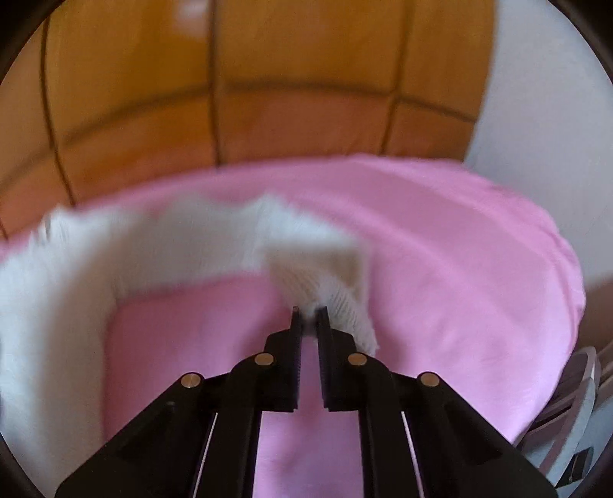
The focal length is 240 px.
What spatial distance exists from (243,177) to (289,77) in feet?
0.654

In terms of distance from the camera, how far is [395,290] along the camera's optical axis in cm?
21.0

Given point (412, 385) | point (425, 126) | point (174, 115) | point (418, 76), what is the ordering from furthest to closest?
point (425, 126)
point (418, 76)
point (174, 115)
point (412, 385)

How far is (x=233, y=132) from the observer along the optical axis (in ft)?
1.227

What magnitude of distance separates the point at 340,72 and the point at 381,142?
19.4 centimetres

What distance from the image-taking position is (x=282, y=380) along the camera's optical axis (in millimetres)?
68

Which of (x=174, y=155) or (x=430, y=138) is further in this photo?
(x=430, y=138)

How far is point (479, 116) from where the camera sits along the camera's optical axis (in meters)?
0.466

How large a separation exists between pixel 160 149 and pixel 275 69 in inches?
9.84

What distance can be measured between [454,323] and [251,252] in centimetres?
20.8

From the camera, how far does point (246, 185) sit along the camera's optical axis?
356 millimetres

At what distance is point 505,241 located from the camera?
0.253 metres

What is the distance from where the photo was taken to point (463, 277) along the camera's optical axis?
216 mm

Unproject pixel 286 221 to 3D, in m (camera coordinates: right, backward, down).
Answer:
(-0.019, -0.237, -0.031)

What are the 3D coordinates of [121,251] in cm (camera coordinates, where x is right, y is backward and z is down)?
(-21.6, -21.4, -0.1)

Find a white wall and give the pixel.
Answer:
[536, 115]

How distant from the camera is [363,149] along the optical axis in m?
0.478

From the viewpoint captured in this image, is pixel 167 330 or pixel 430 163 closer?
pixel 167 330
